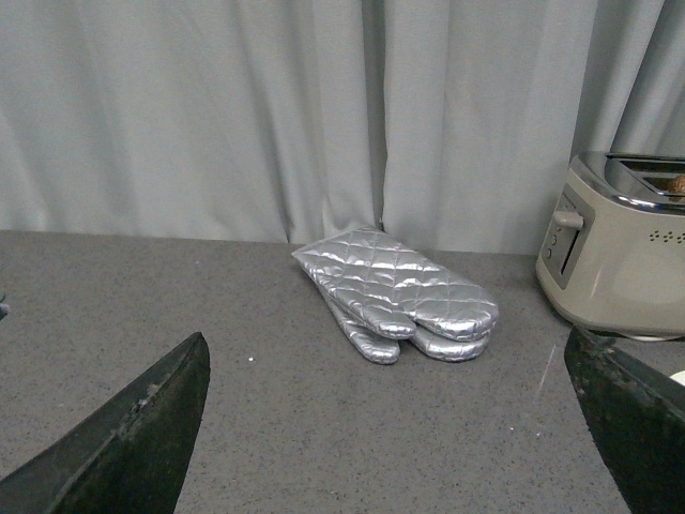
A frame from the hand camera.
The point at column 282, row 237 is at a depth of 702 millimeters.
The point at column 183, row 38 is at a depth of 544 millimeters.
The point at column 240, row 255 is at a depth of 672 millimeters.
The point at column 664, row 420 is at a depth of 71 millimeters.
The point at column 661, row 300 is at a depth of 481 millimeters.
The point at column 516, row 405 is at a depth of 438 millimeters.
